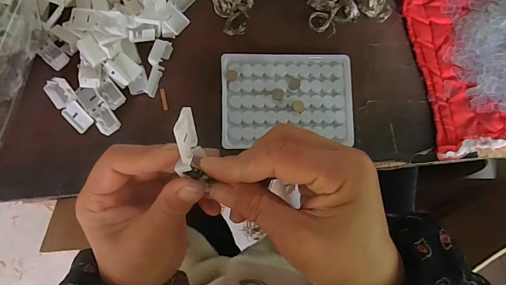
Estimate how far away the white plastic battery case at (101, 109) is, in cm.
31.7
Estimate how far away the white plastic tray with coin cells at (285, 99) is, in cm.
33.2
